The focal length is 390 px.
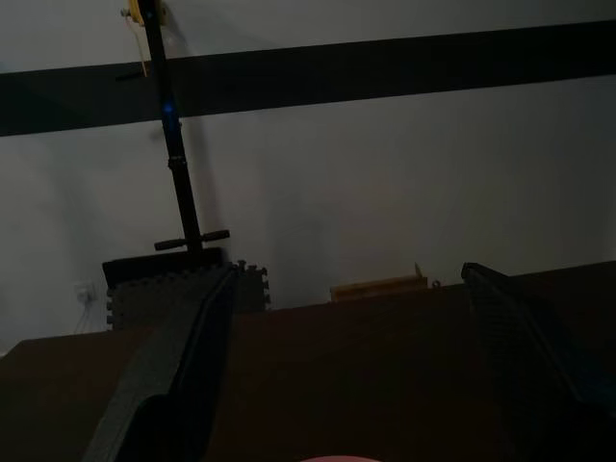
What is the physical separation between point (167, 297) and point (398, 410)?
3.159ft

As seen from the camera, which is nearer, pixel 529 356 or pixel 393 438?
pixel 529 356

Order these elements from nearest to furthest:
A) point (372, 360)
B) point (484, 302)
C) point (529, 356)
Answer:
point (529, 356) → point (484, 302) → point (372, 360)

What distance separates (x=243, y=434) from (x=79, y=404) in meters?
0.224

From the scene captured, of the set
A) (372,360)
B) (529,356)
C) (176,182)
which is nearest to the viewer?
(529,356)

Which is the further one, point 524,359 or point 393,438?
point 393,438

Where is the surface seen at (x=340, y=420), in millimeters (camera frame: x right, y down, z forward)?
(32, 200, 396)

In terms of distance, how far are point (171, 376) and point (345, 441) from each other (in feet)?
1.157

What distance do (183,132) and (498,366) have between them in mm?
1324

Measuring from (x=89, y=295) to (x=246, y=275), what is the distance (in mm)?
649

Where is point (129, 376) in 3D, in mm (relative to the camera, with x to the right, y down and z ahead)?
(-32, 28, 70)

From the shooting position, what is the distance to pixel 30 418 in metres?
0.455

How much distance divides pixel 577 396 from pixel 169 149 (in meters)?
1.208

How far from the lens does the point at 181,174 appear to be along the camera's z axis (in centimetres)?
116.3

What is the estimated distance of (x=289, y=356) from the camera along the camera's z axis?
51.2cm

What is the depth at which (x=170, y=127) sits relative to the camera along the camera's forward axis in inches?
44.93

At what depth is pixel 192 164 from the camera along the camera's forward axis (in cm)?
131.6

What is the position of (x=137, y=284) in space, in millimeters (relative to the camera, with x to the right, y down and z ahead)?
(-543, 190, 1226)

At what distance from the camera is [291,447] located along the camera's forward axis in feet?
1.213

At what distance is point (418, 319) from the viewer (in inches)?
22.25

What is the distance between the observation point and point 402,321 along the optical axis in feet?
1.852

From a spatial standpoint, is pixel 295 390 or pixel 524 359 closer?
pixel 524 359

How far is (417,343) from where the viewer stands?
1.668 feet
